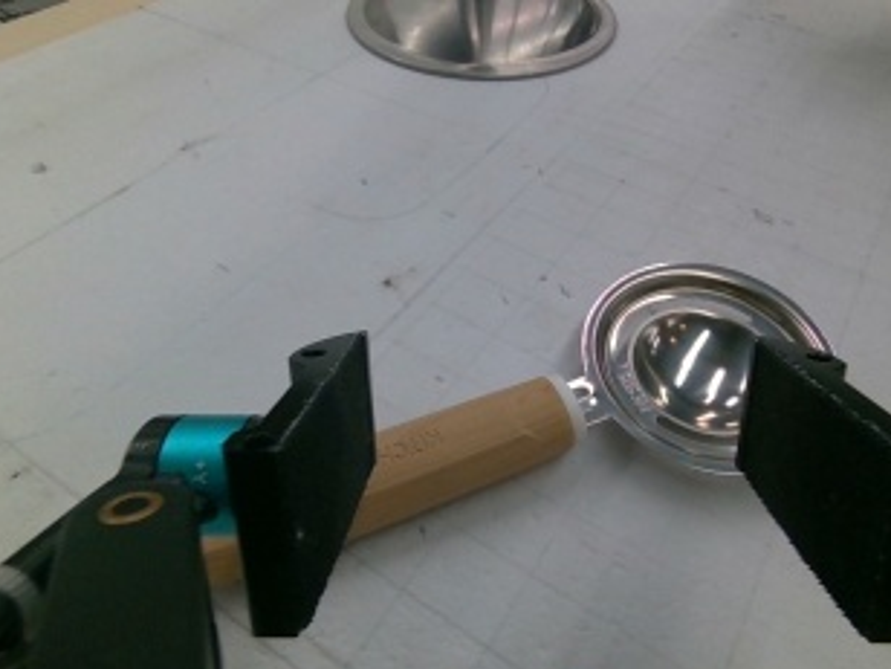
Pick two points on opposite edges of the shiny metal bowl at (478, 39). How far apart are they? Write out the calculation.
True span ≈ 13.2 cm
Edge pixels: (357, 39), (611, 39)
Span in pixels = 611 - 357 = 254 px
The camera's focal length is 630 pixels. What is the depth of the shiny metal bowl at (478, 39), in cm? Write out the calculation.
Depth = focal length * true span / span in pixels = 630 * 13.2 / 254 = 32.7 cm
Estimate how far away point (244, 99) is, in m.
0.281
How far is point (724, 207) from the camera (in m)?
0.247
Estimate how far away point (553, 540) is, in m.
0.155
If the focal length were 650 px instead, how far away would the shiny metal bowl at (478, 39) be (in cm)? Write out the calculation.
Depth = focal length * true span / span in pixels = 650 * 13.2 / 254 = 33.8 cm
